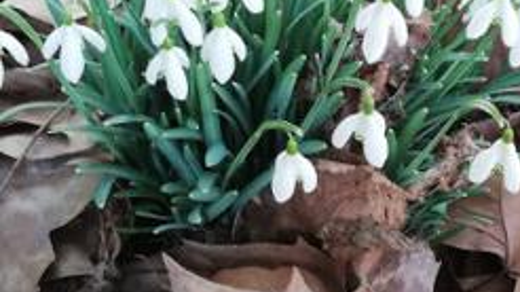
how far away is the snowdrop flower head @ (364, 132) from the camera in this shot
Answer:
558 mm.
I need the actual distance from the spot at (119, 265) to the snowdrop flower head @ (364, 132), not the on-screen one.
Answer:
141 mm.
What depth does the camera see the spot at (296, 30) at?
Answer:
650 mm.
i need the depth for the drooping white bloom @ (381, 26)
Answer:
573 mm.
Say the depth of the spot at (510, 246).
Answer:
634 mm.
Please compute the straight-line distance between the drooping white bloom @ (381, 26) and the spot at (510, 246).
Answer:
121 mm.
